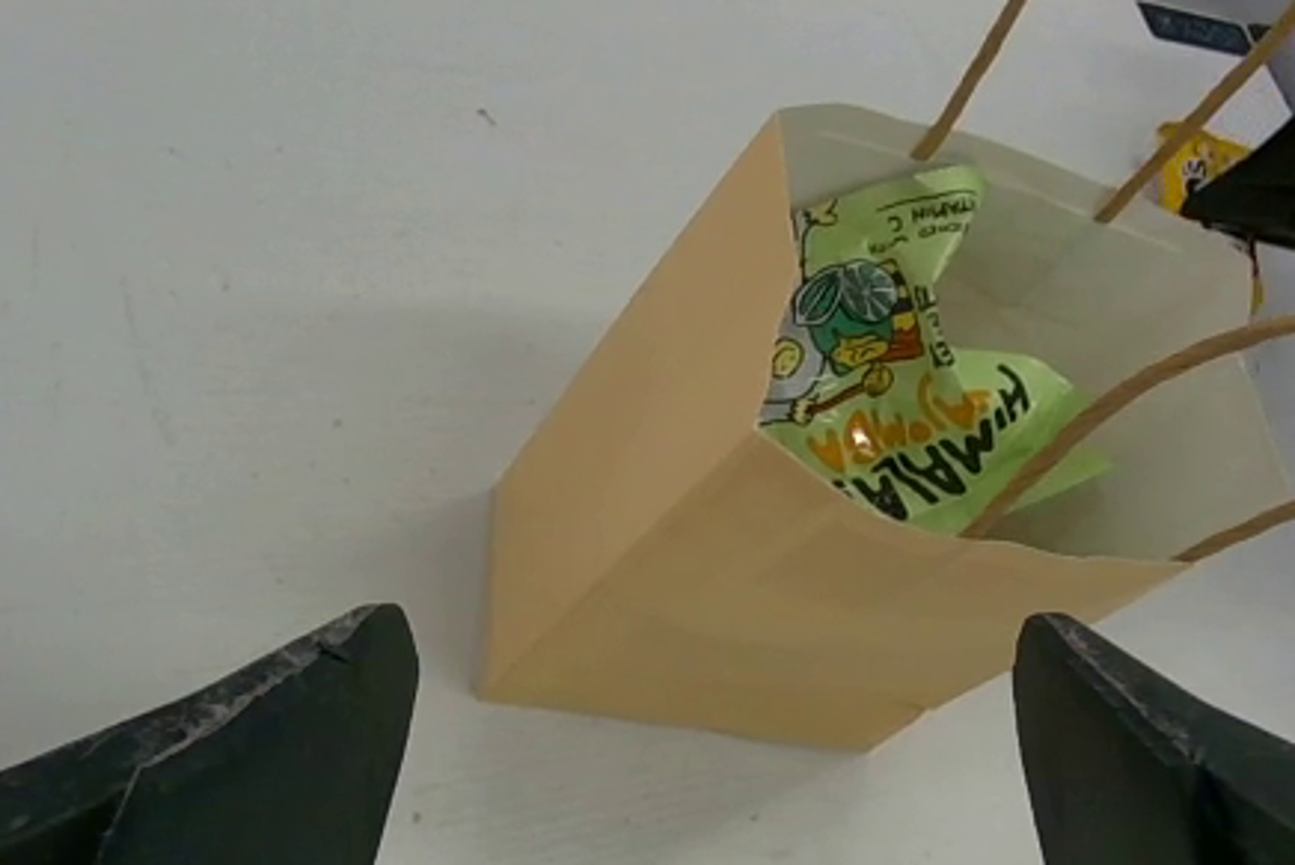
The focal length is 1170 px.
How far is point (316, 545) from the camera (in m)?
0.385
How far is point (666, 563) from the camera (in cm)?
27.1
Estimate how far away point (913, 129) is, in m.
0.278
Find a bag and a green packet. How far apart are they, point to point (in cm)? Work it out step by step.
Bag: at (735, 598), depth ≈ 27.9 cm
Green packet: at (922, 426), depth ≈ 29.4 cm
Gap in the image plane ≈ 6.3 cm
Depth gap = 29.4 - 27.9 = 1.5 cm
Distance = √(gap in the image plane² + depth gap²) = √(6.3² + 1.5²) = 6.5 cm
